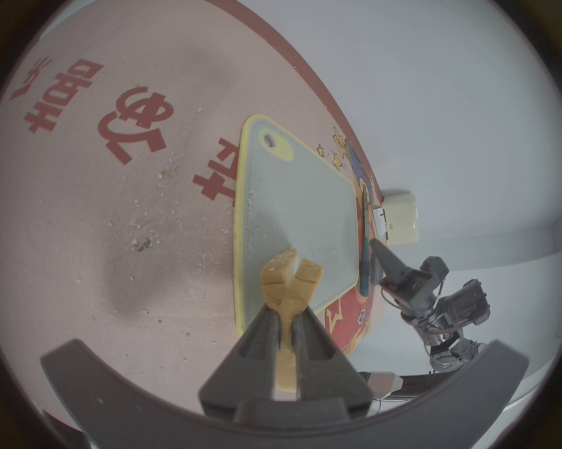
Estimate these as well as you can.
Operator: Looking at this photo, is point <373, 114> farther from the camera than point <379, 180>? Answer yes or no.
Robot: No.
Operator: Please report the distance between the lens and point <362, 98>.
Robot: 13.4 in.
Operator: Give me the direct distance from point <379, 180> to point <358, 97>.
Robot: 17.5 in.
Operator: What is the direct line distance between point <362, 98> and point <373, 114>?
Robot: 2.9 in.
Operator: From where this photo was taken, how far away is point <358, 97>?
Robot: 13.4 in.
